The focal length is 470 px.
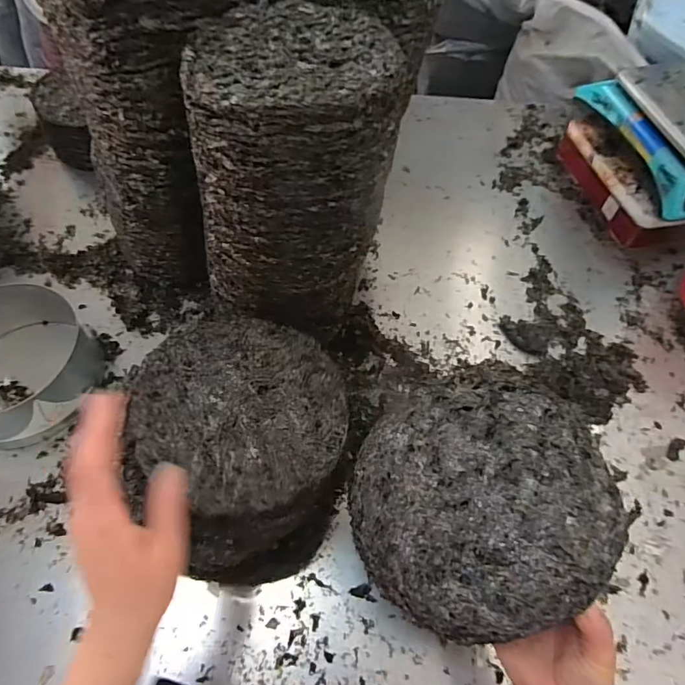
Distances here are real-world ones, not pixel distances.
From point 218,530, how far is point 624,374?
1.944ft

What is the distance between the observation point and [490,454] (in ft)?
1.244

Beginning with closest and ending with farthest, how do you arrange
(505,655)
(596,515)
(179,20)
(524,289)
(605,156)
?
(596,515) < (505,655) < (179,20) < (524,289) < (605,156)

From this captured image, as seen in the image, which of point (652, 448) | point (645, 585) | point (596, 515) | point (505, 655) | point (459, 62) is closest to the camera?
point (596, 515)

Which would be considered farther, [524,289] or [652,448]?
[524,289]

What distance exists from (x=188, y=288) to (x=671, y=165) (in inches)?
29.11

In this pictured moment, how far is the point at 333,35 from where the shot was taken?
17.57 inches

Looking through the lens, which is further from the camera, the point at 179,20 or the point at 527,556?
the point at 179,20

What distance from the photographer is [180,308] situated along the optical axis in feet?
2.314

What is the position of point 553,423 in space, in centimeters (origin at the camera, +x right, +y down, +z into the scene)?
(16.5, 6.5, 37.6)

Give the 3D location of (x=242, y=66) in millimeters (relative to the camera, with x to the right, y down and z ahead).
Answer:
(-88, -238, 415)

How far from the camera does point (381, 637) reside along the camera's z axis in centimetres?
47.9

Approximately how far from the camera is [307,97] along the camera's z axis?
14.56 inches

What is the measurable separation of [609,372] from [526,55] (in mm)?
808

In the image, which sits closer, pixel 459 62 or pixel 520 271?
pixel 520 271

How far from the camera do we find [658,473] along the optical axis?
0.602m

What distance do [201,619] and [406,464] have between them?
0.292 metres

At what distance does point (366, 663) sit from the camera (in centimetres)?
46.5

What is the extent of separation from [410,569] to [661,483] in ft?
1.366

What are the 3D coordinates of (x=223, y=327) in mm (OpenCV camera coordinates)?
(-123, -14, 472)

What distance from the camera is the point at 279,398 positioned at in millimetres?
442

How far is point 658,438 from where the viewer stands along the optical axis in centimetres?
62.8

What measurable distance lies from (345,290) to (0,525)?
497mm
